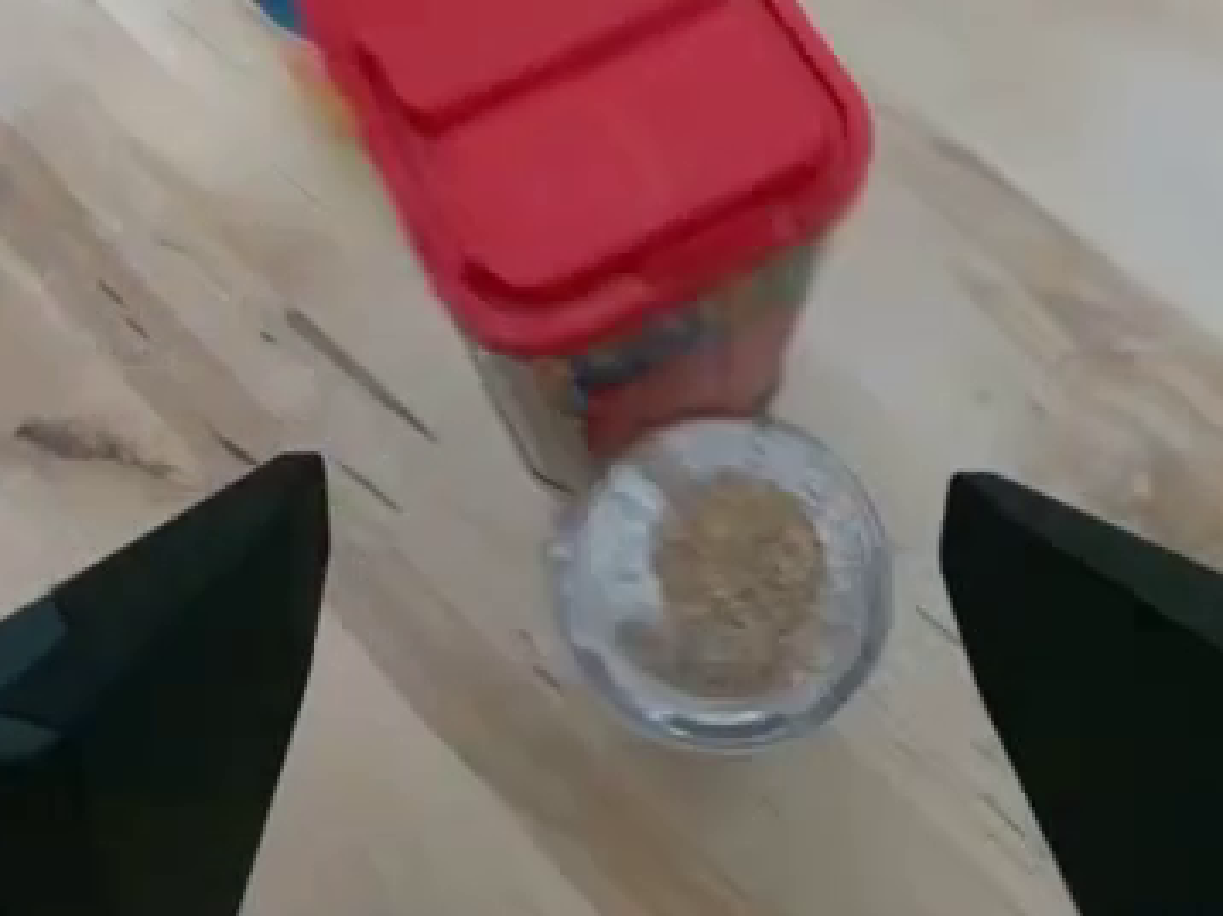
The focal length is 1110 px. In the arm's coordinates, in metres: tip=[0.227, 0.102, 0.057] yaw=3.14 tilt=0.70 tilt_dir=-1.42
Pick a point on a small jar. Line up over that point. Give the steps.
Small jar: pixel (729, 579)
Going straight down, the gripper lands at: (648, 529)
Error right in the image ≈ 0.009 m
Error up in the image ≈ -0.005 m
Image right, in the arm's axes = (cos(yaw), sin(yaw)) = (cos(3.14), sin(3.14)) = (-1.000, 0.002)
Image up, in the arm's axes = (-sin(yaw), cos(yaw)) = (-0.002, -1.000)
Move = error right × image right + error up × image up = 0.009 × (-1.000, 0.002) + (-0.005) × (-0.002, -1.000) = (-0.009, 0.005) m
New position = tip + move = (0.227, 0.102) + (-0.009, 0.005) = (0.218, 0.107) m
Distance to move = √((-0.009)² + 0.005²) = 0.010 m
Already lined up (within 0.02 m)? 0.010 < 0.02, so yes
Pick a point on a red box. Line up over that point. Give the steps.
Red box: pixel (585, 70)
Going straight down, the gripper lands at: (648, 529)
Error right in the image ≈ -0.004 m
Error up in the image ≈ 0.044 m
Image right, in the arm's axes = (cos(yaw), sin(yaw)) = (cos(3.14), sin(3.14)) = (-1.000, 0.002)
Image up, in the arm's axes = (-sin(yaw), cos(yaw)) = (-0.002, -1.000)
Move = error right × image right + error up × image up = -0.004 × (-1.000, 0.002) + 0.044 × (-0.002, -1.000) = (0.004, -0.044) m
New position = tip + move = (0.227, 0.102) + (0.004, -0.044) = (0.231, 0.058) m
Distance to move = √(0.004² + (-0.044)²) = 0.044 m
Already lined up (within 0.02 m)? 0.044 ≥ 0.02, so no
